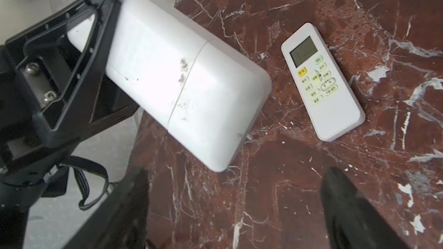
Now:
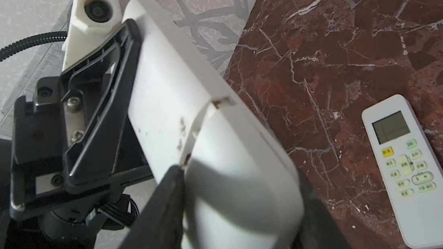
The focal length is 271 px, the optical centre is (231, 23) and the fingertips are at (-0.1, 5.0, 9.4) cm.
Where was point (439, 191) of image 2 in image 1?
[340, 90]
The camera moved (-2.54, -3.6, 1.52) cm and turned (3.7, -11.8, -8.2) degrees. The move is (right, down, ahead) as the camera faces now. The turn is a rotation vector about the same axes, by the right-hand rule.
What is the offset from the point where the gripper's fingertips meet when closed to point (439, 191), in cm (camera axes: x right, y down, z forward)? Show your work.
Same point in image 1: (340, 90)
Lens distortion: small, but non-square pixels can throw off triangulation
Depth by eye ~ 24.5 cm
Right of the camera ~ 18.9 cm
Down from the camera ~ 14.2 cm
Offset = (right, down, depth) - fingertips = (18.9, 14.2, 24.5) - (-0.1, 5.0, 9.4) = (19.0, 9.2, 15.1) cm
Between the fingers? no
